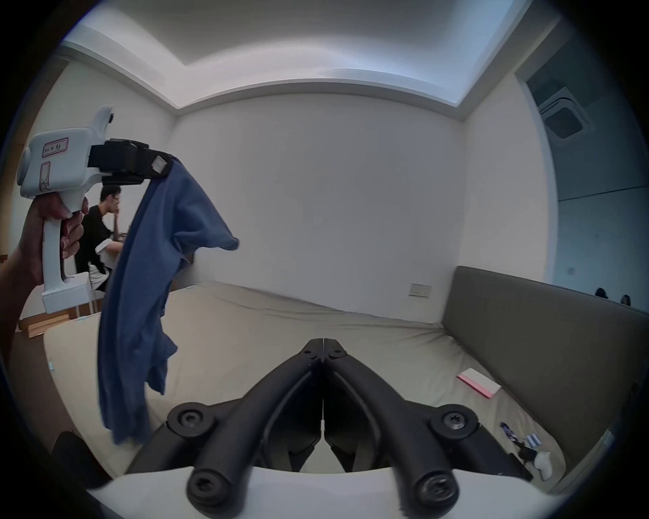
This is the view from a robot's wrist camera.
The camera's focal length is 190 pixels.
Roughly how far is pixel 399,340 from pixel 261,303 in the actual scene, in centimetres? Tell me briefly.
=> As the crow flies, pixel 399,340 to pixel 261,303 is 93.9 cm.
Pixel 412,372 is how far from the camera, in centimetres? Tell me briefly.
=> In camera coordinates, pixel 412,372 has a depth of 71.2 cm.
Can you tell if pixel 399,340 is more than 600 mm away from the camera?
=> yes
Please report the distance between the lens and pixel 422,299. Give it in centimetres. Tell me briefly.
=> The camera is separated from pixel 422,299 by 135.8 cm.
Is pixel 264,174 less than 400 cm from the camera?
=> yes
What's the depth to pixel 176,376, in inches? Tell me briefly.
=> The camera is separated from pixel 176,376 by 16.9 in.
